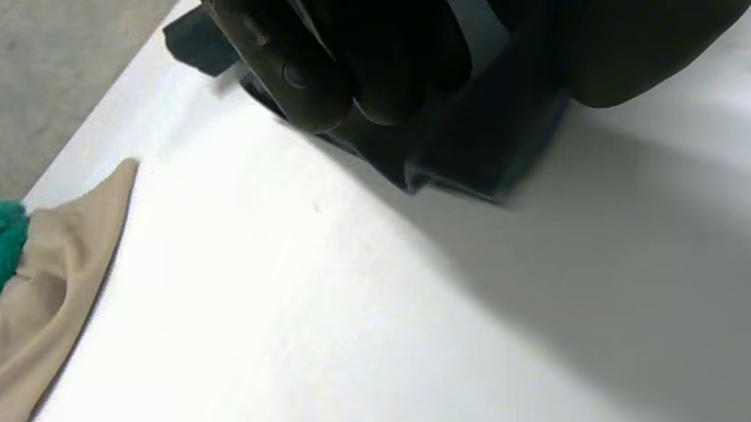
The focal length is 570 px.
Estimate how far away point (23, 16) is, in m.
0.602
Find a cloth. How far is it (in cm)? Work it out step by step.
Position in the image: (45, 301)
Opposite edges: (3, 291), (83, 323)
Size in pixels = sqrt((83 - 3)^2 + (323 - 291)^2) = 86 px
Physical size ≈ 5.5 cm
Depth = focal length * physical size / size in pixels = 570 * 5.5 / 86 = 36.5 cm
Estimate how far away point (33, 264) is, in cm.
36.5
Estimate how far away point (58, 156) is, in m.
0.650
